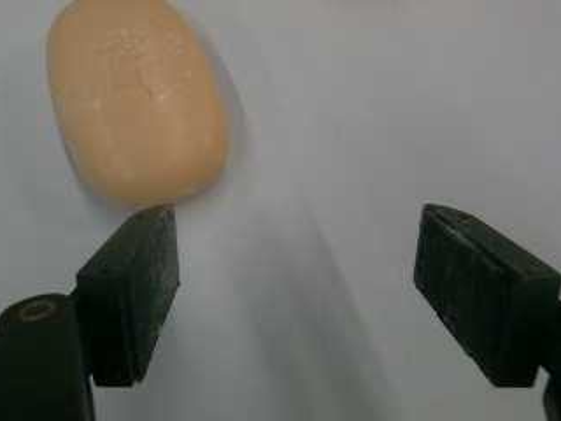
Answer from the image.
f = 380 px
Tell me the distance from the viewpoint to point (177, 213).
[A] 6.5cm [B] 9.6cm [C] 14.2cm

C

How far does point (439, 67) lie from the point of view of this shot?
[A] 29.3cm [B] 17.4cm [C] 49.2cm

B

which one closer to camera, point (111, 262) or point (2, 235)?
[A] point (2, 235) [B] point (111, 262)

B

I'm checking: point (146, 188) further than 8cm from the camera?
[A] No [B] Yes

B

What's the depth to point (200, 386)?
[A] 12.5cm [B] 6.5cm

A

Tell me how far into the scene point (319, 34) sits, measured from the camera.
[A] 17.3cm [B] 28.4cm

A

